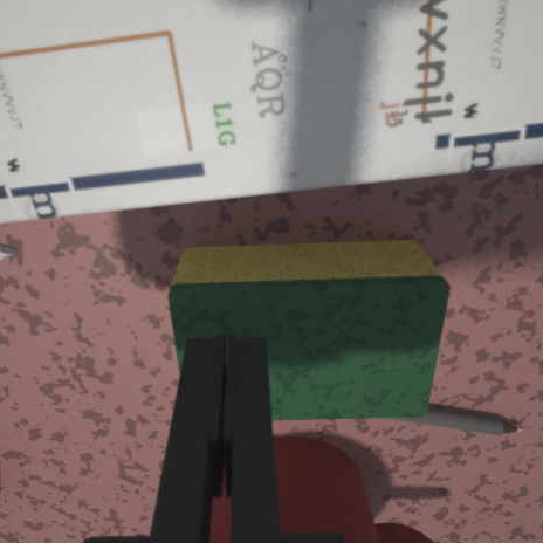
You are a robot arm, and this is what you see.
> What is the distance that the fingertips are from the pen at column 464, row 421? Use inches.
5.5 inches
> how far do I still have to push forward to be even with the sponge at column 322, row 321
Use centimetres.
1.8 centimetres
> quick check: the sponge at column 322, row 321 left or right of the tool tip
Right
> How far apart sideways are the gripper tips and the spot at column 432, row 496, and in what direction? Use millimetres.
110 millimetres to the right
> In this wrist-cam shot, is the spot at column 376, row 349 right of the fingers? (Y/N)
Y
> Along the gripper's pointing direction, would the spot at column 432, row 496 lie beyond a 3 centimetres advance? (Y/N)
Y
